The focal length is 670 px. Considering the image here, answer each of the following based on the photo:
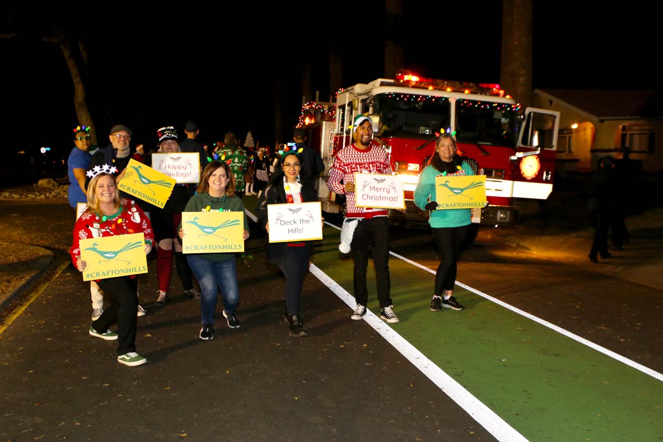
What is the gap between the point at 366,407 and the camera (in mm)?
4918

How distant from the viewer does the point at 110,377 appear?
219 inches

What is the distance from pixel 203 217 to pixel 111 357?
4.94ft

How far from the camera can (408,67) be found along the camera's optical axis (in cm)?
3622

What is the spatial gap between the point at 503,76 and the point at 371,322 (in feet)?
42.3

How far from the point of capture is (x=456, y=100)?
1249 centimetres

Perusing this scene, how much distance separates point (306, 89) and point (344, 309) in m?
37.7

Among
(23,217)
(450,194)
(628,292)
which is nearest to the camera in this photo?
(450,194)

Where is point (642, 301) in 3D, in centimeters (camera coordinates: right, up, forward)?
(398, -103, 863)

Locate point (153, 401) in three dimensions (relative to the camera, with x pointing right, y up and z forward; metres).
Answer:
(-1.33, -1.35, 5.05)

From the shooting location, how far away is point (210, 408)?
4914mm

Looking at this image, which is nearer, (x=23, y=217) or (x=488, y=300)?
(x=488, y=300)

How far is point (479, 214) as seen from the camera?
10.7 m

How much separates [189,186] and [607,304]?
537cm

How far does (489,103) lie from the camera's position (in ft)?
41.8

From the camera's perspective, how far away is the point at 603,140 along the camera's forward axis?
122ft

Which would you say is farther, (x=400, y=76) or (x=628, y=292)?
(x=400, y=76)

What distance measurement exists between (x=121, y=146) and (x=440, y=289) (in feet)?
12.7

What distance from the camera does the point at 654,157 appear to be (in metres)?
34.5

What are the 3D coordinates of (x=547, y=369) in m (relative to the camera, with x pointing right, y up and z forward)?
(1.86, -1.28, 5.82)

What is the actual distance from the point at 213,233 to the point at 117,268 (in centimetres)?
98

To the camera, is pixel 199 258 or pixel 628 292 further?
pixel 628 292

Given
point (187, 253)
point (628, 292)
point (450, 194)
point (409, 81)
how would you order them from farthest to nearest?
point (409, 81)
point (628, 292)
point (450, 194)
point (187, 253)
